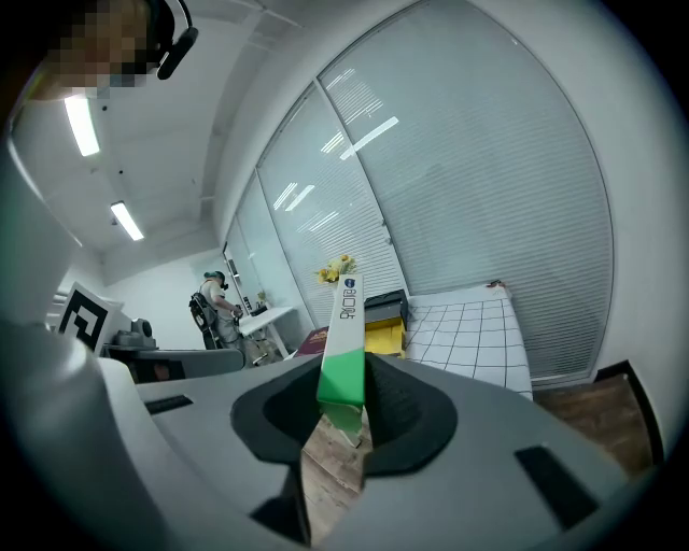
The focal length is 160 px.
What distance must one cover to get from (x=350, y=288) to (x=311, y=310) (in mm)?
1582

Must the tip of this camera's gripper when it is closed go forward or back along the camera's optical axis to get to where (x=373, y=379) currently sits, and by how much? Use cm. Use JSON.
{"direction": "back", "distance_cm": 2.1}

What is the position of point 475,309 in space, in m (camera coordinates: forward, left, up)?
(0.479, -0.454, -0.122)

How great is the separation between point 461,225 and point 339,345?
0.77m

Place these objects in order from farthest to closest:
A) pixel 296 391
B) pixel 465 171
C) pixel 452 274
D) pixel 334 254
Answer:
pixel 334 254
pixel 452 274
pixel 465 171
pixel 296 391

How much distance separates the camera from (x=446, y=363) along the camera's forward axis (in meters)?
0.34

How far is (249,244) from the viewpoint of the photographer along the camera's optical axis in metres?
2.11

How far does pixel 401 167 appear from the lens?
68.5cm

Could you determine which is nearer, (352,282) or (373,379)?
(373,379)

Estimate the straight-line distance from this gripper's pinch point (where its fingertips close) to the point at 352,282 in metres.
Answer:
0.06

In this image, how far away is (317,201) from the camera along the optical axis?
109.5 centimetres

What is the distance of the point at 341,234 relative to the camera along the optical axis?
1058mm

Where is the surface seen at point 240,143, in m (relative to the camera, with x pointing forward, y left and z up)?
(1.453, 1.290, 1.602)

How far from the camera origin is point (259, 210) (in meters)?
1.63

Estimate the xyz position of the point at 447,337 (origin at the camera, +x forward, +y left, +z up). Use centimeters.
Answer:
(42.3, -30.1, -18.7)

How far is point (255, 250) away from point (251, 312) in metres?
0.94

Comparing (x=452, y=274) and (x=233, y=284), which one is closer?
(x=452, y=274)

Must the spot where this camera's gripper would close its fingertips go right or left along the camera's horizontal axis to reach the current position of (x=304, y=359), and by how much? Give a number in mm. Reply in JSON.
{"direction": "left", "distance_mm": 19}

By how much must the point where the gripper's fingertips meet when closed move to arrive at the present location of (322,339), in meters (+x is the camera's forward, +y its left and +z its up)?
(0.527, 0.090, -0.212)

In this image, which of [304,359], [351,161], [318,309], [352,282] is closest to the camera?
[304,359]

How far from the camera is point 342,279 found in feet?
0.46

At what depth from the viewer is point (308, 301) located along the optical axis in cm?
160.7

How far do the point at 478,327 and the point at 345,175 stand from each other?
988 mm

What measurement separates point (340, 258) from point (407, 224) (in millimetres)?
379

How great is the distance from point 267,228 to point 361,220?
1192mm

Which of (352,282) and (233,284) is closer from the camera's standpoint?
(352,282)

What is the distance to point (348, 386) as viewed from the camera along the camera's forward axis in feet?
0.26
